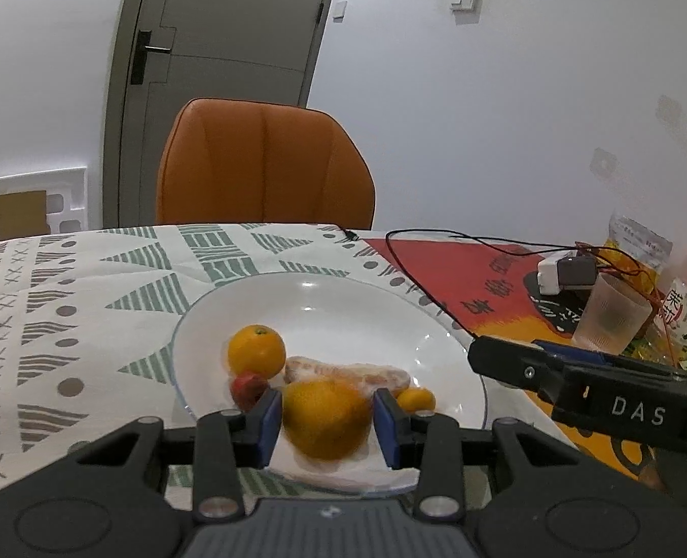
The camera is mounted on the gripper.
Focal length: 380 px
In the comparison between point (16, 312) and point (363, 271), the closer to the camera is point (16, 312).
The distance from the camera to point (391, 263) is 0.482 m.
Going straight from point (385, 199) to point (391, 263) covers 0.817 m.
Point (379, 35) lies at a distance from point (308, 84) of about 0.509 m.
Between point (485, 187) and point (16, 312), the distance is 0.978 m.
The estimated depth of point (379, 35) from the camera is 1.178 m.
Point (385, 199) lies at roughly 1.255 m from the camera.
